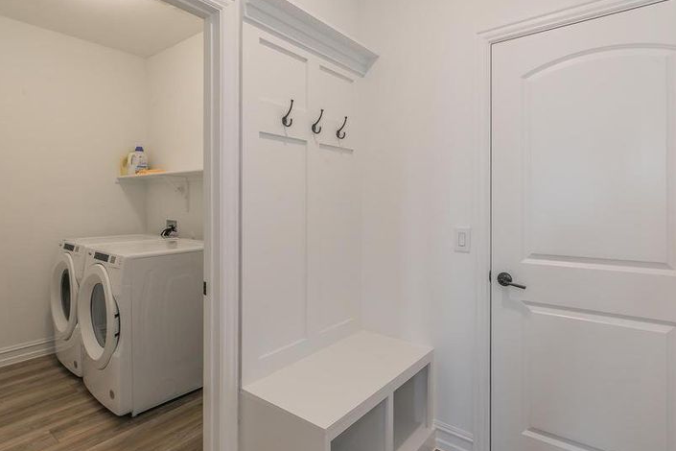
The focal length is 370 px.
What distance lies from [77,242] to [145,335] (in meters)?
1.15

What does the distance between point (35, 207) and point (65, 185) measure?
0.27m

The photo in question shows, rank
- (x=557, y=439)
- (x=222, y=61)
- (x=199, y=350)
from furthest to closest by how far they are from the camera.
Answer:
(x=199, y=350) → (x=557, y=439) → (x=222, y=61)

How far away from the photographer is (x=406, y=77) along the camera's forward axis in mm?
1966

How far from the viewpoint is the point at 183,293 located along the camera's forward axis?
2.45m

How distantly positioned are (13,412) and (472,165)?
301 centimetres

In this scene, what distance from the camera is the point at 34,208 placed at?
300 centimetres

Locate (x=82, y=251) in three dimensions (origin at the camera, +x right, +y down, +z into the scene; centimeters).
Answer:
(-177, 18, 258)

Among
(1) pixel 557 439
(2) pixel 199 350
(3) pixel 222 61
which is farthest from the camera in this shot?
(2) pixel 199 350

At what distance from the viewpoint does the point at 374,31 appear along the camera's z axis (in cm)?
209

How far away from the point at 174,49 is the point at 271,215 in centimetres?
253

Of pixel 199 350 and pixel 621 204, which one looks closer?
pixel 621 204

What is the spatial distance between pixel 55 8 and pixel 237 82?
2.29m

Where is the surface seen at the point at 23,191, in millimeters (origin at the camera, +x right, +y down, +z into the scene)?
(-2517, -279, 2947)

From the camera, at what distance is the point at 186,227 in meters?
3.15

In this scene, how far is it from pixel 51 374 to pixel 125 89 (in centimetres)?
247

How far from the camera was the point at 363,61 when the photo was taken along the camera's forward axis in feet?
6.81

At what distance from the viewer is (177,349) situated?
96.3 inches

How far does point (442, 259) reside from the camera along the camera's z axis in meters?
1.90

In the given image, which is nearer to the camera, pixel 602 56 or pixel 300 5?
pixel 602 56

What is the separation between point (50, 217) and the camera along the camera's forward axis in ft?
10.1

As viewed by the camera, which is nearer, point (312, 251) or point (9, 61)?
point (312, 251)

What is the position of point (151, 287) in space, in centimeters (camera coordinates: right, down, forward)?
(-114, 37, 229)
